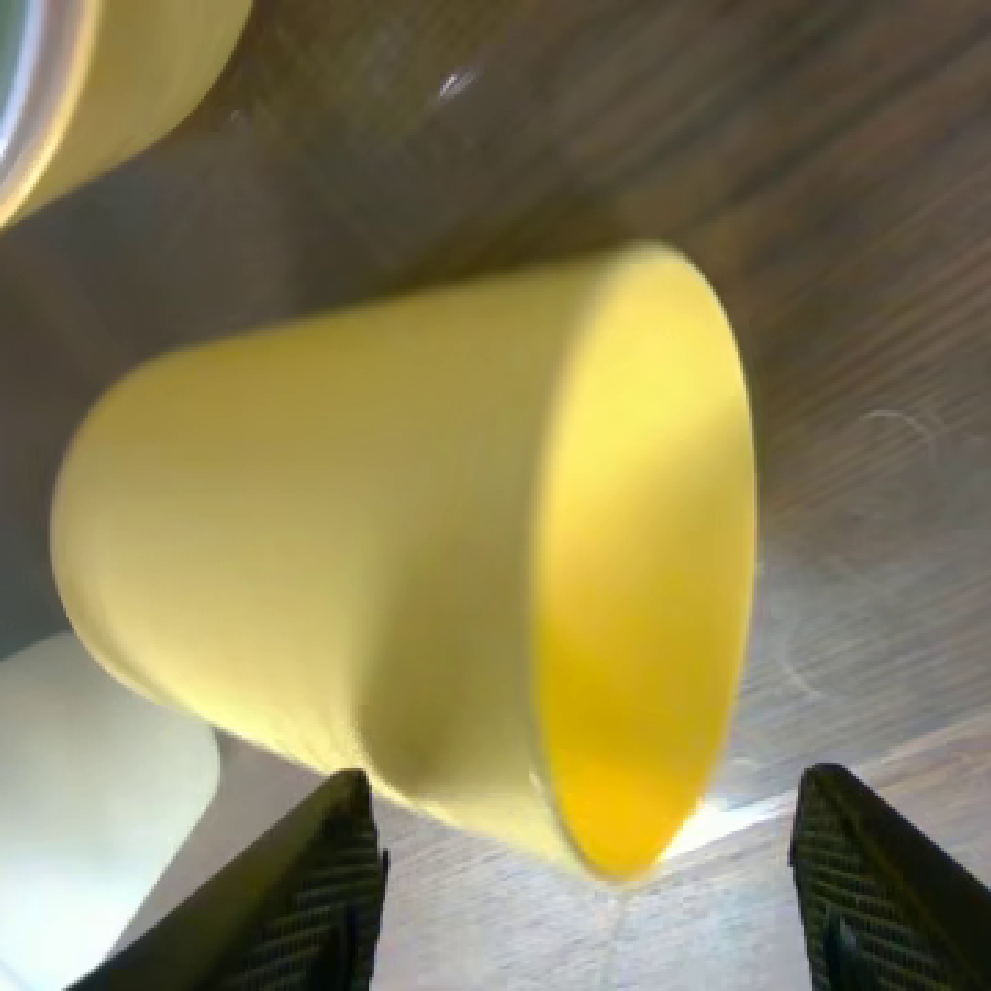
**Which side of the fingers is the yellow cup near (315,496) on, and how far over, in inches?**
About 1.2 in left.

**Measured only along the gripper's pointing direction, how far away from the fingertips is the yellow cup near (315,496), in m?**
0.021 m or so.

